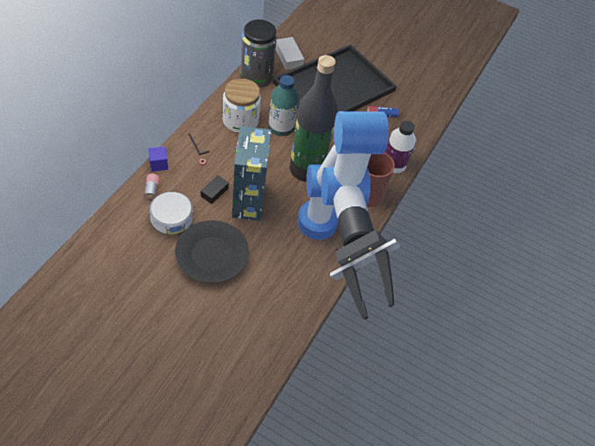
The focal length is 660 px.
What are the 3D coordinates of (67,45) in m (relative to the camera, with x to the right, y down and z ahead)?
(-0.520, -0.402, 1.487)

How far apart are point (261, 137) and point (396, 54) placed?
0.605 m

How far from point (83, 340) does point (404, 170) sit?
75.8cm

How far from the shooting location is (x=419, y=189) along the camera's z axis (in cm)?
237.6

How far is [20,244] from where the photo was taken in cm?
169.1

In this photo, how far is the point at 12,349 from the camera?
1.135m

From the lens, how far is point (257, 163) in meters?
1.217

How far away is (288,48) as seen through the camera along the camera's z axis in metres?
1.629

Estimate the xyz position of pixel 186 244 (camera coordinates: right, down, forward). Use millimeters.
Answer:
(-216, 42, 1285)

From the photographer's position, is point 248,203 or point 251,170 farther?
point 248,203

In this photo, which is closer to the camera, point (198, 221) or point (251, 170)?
point (251, 170)

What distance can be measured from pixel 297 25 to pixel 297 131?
20.20 inches

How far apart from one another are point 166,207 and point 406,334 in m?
1.013

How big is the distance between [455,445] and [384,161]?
3.021ft

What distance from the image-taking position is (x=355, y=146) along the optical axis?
0.954 meters

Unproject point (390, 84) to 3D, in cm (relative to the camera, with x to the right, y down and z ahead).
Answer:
(22.4, -33.3, 160.7)

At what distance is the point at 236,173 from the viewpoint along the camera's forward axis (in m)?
1.230

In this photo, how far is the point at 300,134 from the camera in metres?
1.321

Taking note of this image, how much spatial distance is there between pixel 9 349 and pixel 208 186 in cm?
48.7

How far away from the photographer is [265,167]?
1.213 meters
